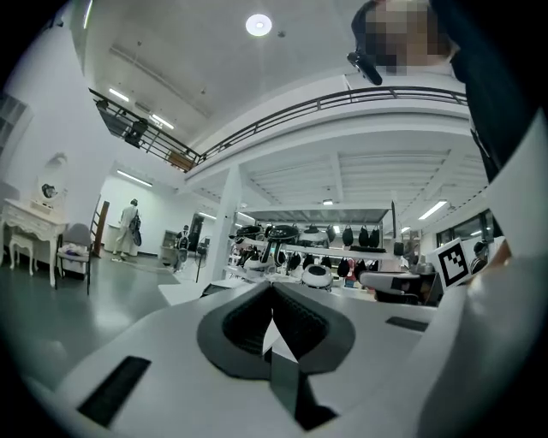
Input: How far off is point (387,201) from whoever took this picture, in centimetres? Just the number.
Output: 272.7
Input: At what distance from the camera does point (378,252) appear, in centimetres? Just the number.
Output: 90.0
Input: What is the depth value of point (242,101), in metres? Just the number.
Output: 3.346
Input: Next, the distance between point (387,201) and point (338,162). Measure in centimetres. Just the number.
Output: 233.7
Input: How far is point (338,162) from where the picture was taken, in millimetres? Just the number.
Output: 1671
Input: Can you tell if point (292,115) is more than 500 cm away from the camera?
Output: No
